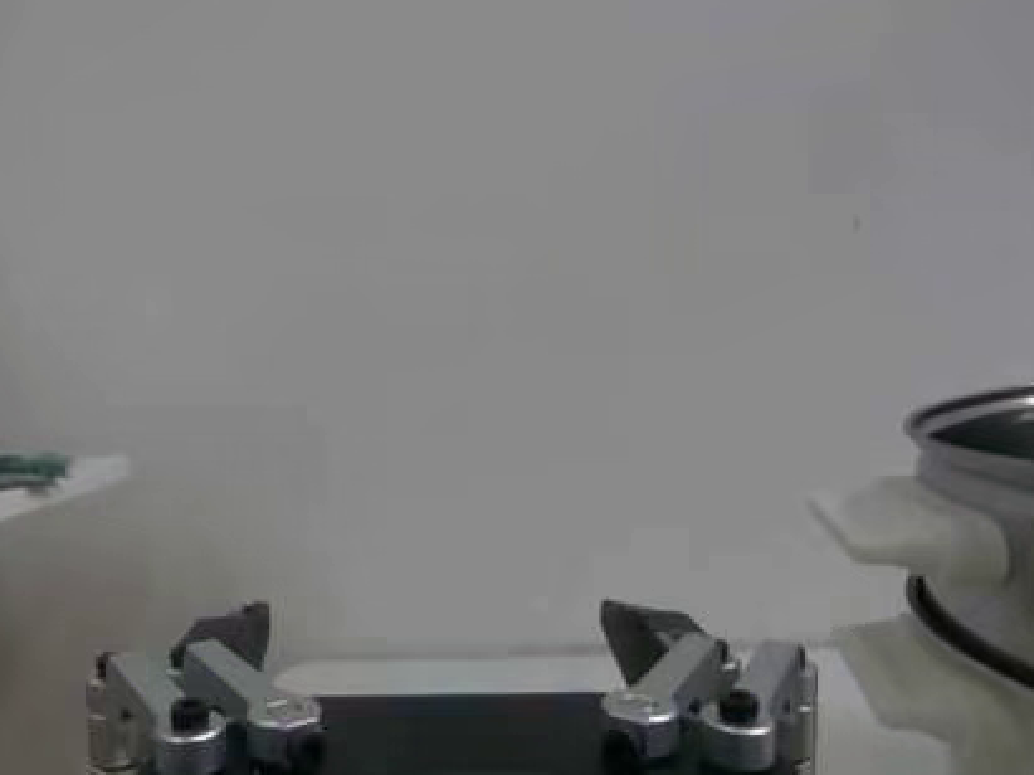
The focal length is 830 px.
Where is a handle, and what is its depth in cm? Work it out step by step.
Pixel: (894, 522)
Endpoints: (811, 501), (1006, 550)
Apparent size = √((1006 − 811)² + (550 − 501)²) = 201 px
Real size ≈ 7.3 cm
Distance from the camera = focal length × real size / apparent size = 830 × 7.3 / 201 = 30.1 cm
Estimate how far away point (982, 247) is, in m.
0.590
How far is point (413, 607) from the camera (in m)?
0.724
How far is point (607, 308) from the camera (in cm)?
65.3
